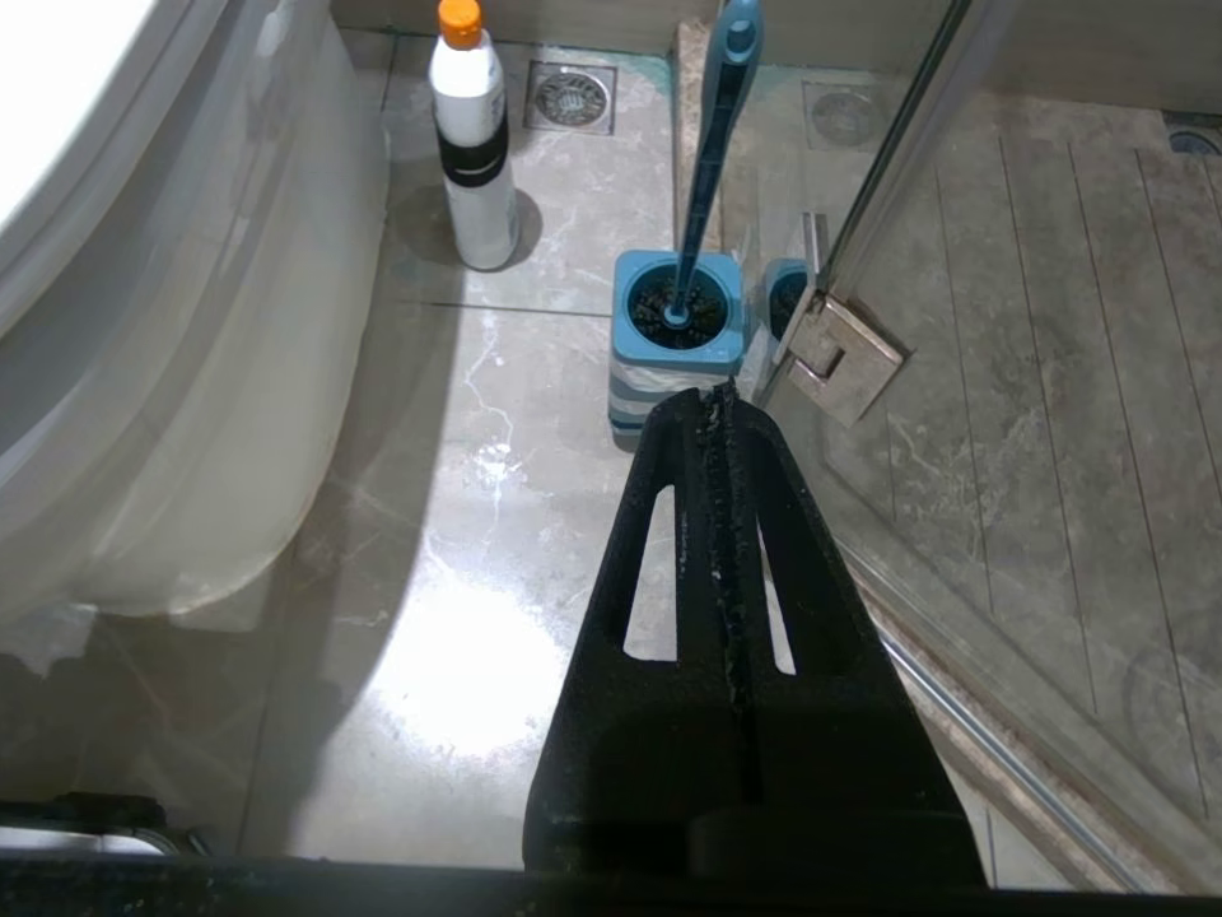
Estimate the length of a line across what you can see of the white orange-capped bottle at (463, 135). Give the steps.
Actual size ~ 5.8 cm
Opposite edges: (438, 139), (507, 130)
Size in the image = sqrt((507 - 438)**2 + (139 - 130)**2) = 70 px
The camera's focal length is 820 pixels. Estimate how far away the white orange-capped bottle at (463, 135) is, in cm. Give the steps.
Distance = focal length * actual size / size in the image = 820 * 5.8 / 70 = 67.9 cm
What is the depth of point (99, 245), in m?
0.346
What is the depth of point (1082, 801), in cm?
62.8
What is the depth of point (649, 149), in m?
0.899
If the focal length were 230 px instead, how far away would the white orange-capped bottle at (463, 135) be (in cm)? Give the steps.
Distance = focal length * actual size / size in the image = 230 * 5.8 / 70 = 19.1 cm
